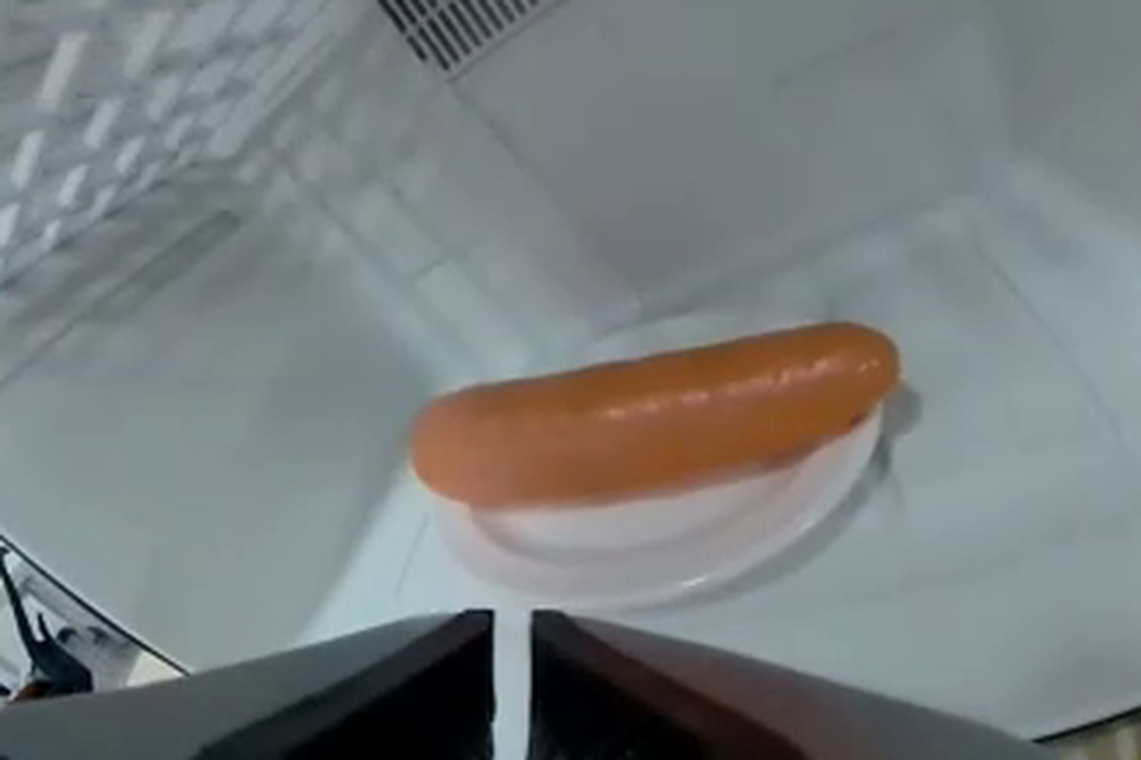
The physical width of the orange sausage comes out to 4.3cm.
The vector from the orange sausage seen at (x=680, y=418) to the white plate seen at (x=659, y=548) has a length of 4.2cm.
